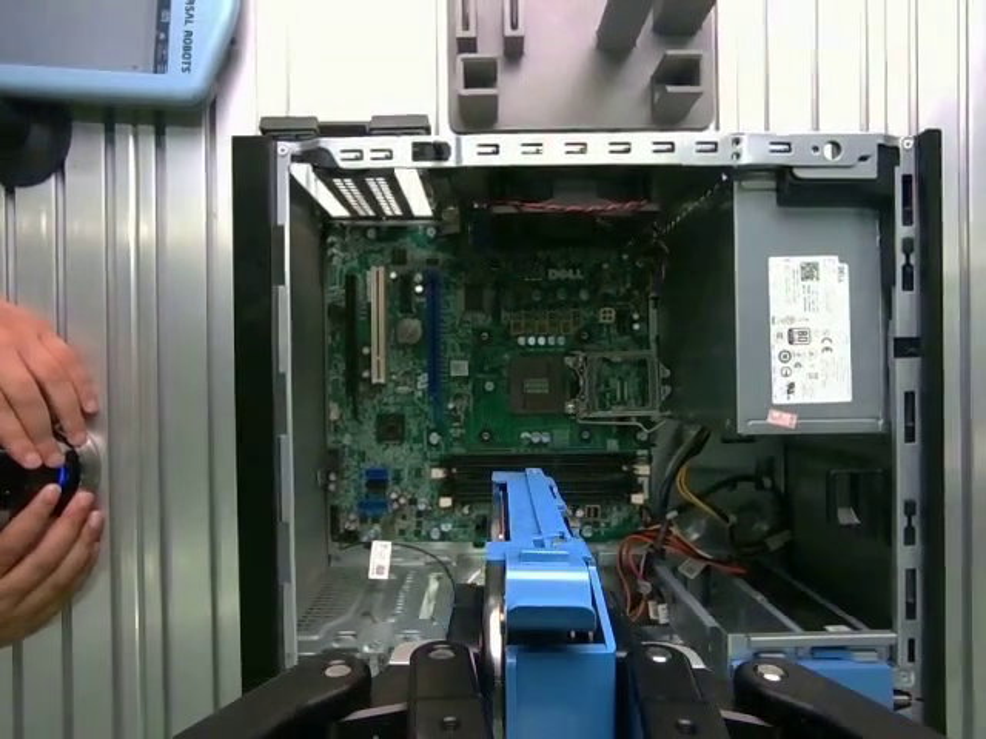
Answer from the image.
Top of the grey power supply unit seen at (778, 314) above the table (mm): 163
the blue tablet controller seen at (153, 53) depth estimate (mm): 443
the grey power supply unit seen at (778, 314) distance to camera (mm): 319
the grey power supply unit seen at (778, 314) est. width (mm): 138
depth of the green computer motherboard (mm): 458
